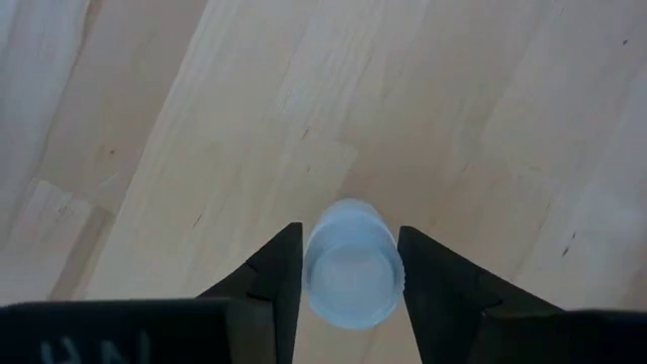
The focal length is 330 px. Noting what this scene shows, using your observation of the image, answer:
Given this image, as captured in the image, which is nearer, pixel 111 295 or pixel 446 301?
pixel 446 301

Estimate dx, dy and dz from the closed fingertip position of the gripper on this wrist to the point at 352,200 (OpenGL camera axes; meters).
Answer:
(0.002, 0.012, -0.045)

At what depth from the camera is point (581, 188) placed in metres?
0.148

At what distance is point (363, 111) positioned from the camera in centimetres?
15.0

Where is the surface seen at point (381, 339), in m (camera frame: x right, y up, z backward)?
(0.027, -0.076, -0.161)

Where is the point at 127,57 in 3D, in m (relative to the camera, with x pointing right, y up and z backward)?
(-0.094, 0.061, -0.154)

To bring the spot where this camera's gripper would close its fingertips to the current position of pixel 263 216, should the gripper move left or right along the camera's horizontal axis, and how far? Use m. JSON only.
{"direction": "left", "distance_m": 0.041}

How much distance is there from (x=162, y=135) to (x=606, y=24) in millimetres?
206

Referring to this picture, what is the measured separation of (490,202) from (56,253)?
218 millimetres

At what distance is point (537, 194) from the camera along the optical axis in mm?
150

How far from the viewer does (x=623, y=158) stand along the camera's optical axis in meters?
0.146

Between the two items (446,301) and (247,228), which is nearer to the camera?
(446,301)

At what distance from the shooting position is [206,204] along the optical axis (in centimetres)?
15.9

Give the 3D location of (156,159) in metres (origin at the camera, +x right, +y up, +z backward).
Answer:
(-0.083, 0.013, -0.158)

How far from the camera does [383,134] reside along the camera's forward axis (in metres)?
0.151

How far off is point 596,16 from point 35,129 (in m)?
0.266

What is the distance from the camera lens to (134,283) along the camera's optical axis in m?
0.166

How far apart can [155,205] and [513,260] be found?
0.175 metres

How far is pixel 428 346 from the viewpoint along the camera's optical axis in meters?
0.079

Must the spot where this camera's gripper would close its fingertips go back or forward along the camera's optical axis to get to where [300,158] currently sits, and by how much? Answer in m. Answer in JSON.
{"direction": "forward", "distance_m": 0.045}

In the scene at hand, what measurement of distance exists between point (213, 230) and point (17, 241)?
0.104 m

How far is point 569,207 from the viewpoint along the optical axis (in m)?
0.150

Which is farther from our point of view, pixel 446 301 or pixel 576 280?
pixel 576 280

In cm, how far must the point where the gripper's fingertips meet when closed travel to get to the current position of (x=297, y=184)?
5.5

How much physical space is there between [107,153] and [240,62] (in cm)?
8.0
